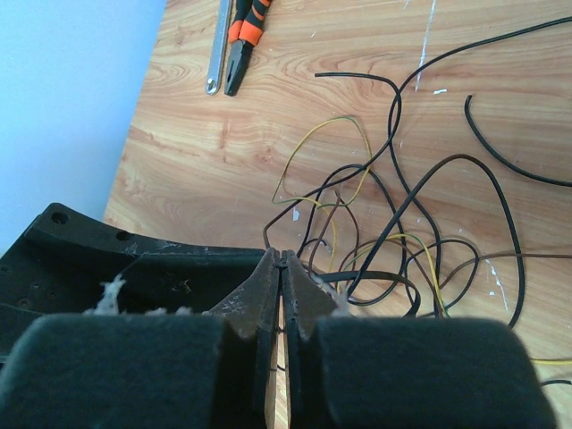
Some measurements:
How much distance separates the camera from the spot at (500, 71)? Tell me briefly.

Around 23.2 cm.

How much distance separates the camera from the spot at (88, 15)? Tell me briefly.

Around 61.1 cm.

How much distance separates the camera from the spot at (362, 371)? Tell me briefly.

Around 3.1 cm.

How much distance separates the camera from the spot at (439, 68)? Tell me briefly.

Around 26.2 cm.

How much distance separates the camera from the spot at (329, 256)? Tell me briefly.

Around 30.1 cm.

